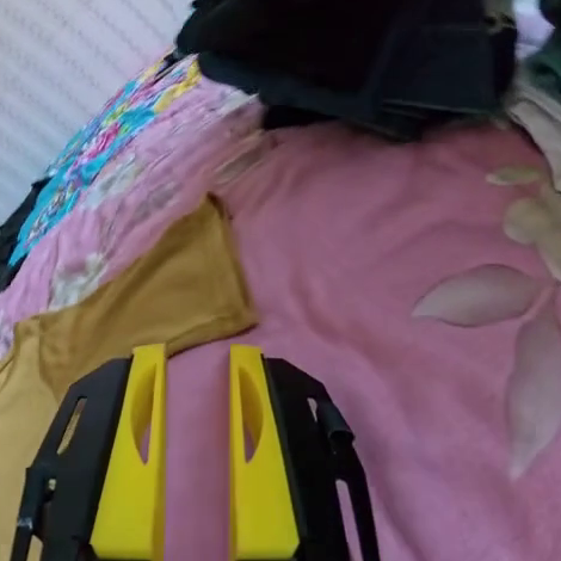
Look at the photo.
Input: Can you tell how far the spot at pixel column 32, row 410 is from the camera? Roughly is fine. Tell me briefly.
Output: Roughly 311 millimeters.
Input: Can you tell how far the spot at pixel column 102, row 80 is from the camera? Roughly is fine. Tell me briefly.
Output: Roughly 1549 millimeters.
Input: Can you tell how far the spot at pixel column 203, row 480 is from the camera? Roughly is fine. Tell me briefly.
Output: Roughly 169 millimeters.
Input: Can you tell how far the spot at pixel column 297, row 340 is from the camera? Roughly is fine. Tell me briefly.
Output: Roughly 199 millimeters.
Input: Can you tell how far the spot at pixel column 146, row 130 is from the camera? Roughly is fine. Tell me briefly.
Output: Roughly 689 millimeters.
